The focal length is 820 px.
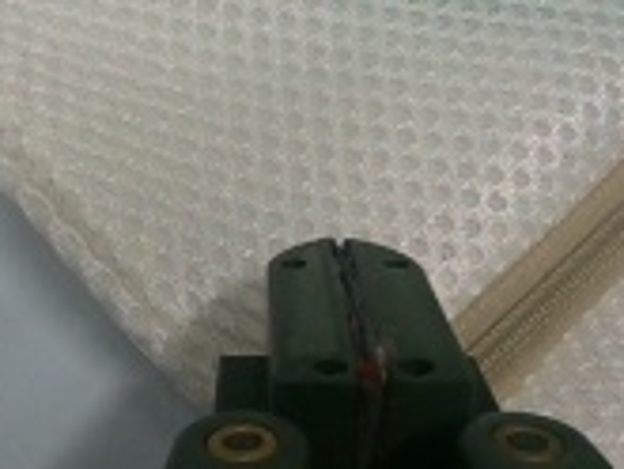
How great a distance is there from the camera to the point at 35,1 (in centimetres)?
13.3

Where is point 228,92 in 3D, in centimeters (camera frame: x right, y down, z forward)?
(-1.3, -2.2, 12.9)

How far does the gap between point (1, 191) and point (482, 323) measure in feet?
0.230

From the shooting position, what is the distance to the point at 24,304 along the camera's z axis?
0.111 meters

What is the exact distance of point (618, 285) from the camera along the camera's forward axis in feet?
0.400

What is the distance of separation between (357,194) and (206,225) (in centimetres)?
2.3

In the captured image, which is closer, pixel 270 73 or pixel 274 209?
pixel 274 209

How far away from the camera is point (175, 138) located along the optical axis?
0.123m

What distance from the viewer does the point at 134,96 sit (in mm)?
127

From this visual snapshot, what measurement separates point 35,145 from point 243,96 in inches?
1.28

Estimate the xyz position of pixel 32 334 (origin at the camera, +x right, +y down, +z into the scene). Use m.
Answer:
(-0.038, 0.014, 0.109)

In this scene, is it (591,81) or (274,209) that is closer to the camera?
(274,209)

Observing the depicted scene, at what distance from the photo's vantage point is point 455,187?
11.7 centimetres

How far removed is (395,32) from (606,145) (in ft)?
0.124

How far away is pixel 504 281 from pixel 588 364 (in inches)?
0.63

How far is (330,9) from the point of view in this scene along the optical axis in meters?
0.138

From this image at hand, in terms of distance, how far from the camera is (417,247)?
0.367ft

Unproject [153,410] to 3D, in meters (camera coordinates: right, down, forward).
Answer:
(-0.021, 0.023, 0.106)

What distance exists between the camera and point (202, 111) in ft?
0.417

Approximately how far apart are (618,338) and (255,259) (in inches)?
2.07
